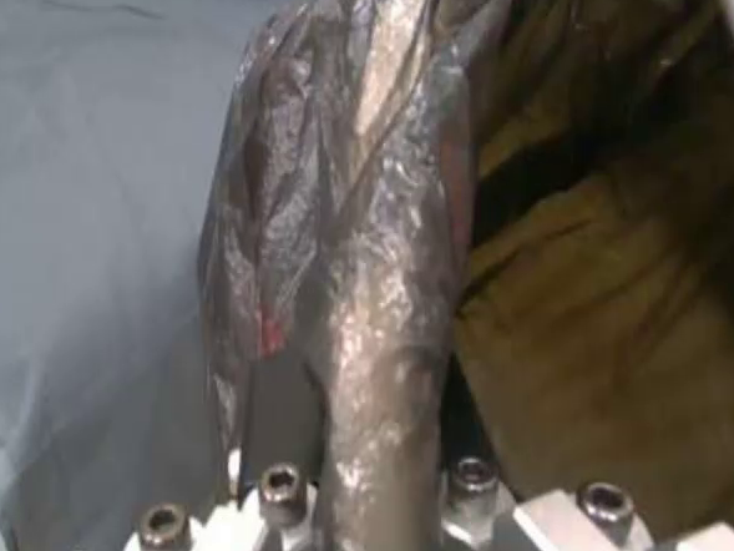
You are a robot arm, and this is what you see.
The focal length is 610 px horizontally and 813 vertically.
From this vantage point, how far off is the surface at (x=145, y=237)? About 40.2 cm from the camera.
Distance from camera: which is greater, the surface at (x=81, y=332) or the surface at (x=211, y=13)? The farther one is the surface at (x=211, y=13).
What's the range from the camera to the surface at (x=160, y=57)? Depth: 62.0 cm.
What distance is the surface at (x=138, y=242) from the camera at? The camera is 39.7 cm from the surface at (x=138, y=242).
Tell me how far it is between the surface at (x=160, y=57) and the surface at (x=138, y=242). It comes to 27.7 cm.
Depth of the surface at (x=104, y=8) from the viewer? 72.6 cm from the camera.
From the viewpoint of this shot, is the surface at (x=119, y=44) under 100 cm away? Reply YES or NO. YES
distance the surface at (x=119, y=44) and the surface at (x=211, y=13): Around 12.6 cm.
